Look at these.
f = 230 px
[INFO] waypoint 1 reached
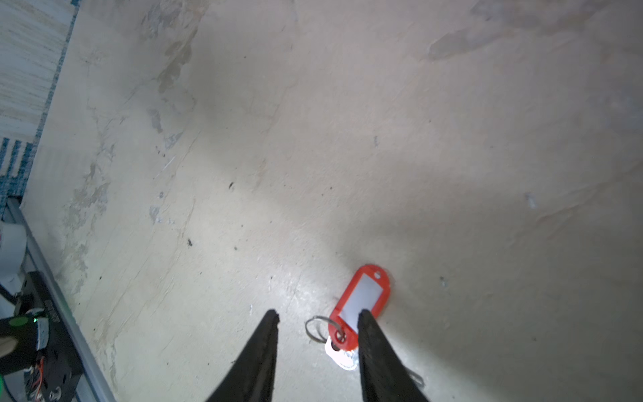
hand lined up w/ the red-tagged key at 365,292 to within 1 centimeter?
no
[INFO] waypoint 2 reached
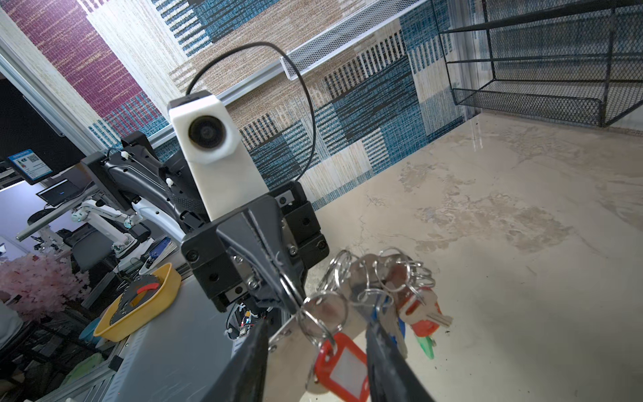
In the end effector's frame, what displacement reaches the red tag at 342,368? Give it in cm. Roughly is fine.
1 centimeter to the right, 1 centimeter down and 1 centimeter back from the fingertips.
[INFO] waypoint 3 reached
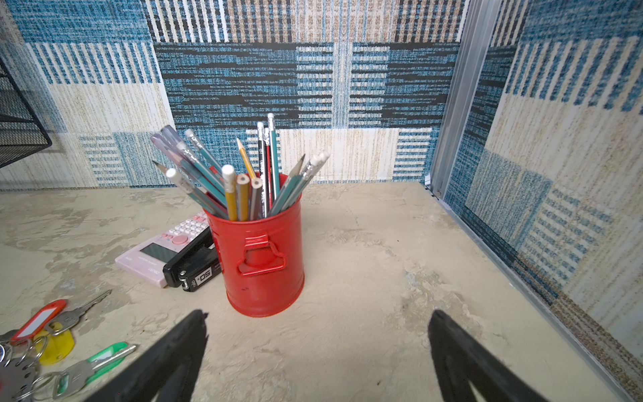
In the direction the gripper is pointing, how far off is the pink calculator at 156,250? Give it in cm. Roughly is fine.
17 centimeters in the pointing direction.
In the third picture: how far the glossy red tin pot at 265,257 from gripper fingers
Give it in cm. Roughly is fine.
Distance is 12 centimeters.
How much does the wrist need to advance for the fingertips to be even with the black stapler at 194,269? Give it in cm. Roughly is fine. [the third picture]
The black stapler at 194,269: 13 centimeters.
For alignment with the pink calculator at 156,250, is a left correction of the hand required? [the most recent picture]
yes
